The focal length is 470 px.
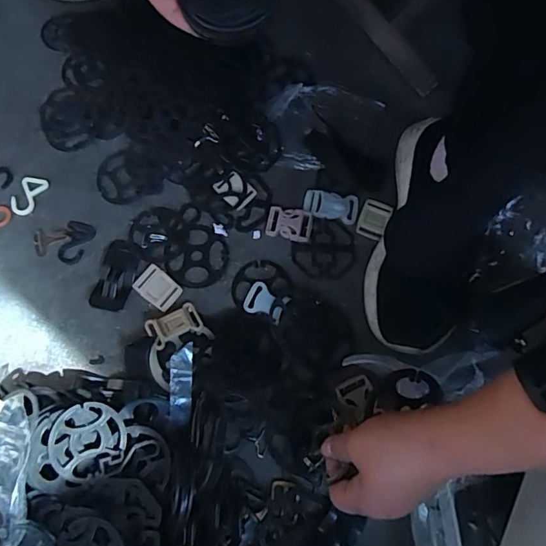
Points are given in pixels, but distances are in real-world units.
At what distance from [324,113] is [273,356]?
0.278 metres

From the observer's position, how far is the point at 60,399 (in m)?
0.402

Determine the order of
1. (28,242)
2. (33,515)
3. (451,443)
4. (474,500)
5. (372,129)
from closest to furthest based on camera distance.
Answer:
(451,443) → (33,515) → (474,500) → (28,242) → (372,129)

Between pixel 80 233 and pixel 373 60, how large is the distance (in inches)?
15.31

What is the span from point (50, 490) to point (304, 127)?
423mm

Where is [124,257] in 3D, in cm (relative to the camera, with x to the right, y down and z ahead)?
(-14.6, -1.5, 45.4)

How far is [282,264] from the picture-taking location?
1.563 ft

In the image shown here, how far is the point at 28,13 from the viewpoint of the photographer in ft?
1.717

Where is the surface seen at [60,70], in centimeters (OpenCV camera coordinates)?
(-24.4, -23.3, 51.0)

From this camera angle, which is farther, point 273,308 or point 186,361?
point 273,308

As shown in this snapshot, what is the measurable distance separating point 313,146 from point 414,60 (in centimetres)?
16.2

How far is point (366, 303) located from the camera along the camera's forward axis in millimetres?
463

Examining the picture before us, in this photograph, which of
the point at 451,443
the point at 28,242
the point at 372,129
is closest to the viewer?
the point at 451,443

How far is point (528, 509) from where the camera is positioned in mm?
371

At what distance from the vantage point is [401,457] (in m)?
0.312

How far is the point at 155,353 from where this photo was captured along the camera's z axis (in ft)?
1.407

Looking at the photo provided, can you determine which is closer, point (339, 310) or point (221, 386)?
point (221, 386)

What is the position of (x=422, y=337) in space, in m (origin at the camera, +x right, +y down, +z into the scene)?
(0.141, 0.061, 0.452)

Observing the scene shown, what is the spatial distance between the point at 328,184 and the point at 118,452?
0.327 m

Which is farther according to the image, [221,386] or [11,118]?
[11,118]

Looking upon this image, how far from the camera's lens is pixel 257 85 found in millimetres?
523

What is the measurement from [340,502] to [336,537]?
0.071 meters

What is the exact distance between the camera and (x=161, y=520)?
0.369 meters
